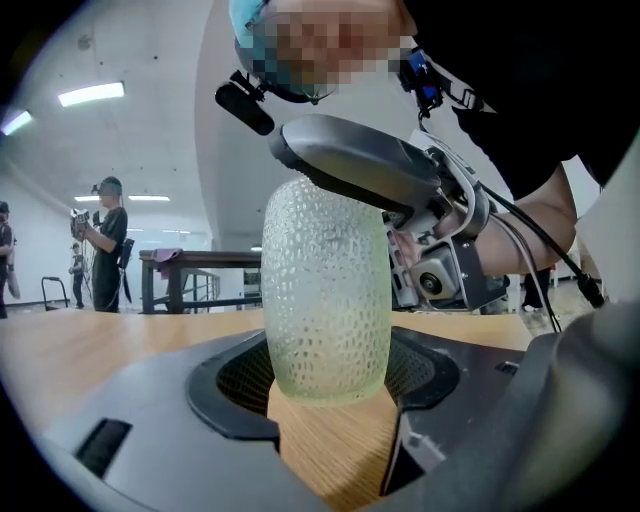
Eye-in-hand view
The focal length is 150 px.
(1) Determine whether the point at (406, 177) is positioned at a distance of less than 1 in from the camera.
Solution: no
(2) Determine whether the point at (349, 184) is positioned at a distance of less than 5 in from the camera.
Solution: yes
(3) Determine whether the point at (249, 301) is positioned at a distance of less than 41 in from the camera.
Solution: yes
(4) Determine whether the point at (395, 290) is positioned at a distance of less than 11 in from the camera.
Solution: yes
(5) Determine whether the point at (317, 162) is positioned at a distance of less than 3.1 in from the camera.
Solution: yes
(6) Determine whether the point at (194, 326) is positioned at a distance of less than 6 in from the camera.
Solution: no
